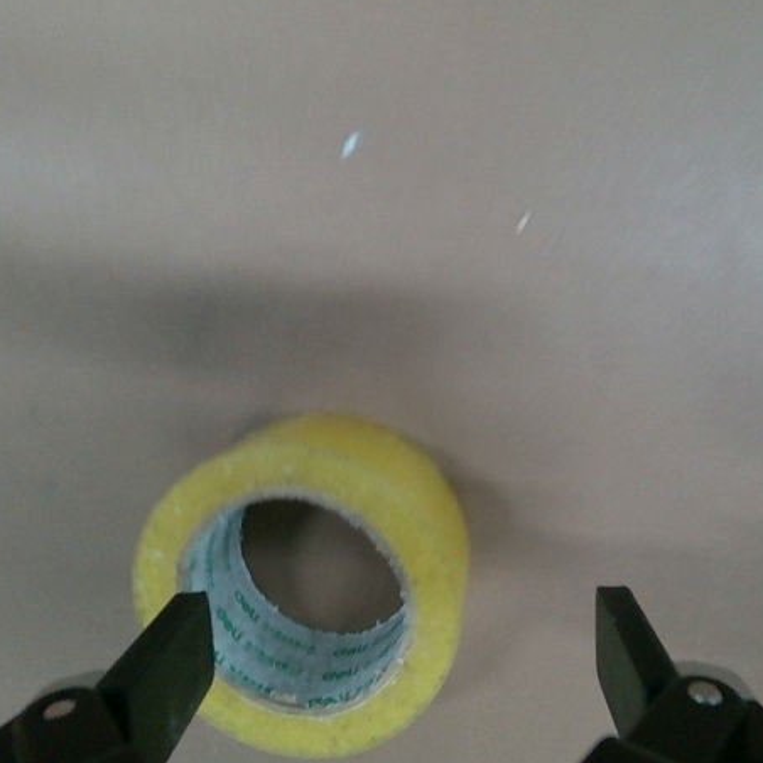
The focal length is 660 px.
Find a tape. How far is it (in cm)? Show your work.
Pixel: (303, 691)
Edges: (227, 452), (406, 722)
Size in the image = √((406 - 227)² + (722 - 452)²) = 324 px
Physical size ≈ 10.0 cm
Distance from the camera = focal length · physical size / size in the image = 660 · 10.0 / 324 = 20.4 cm
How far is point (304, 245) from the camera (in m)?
0.23
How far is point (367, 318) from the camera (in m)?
0.23
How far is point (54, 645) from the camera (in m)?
0.26
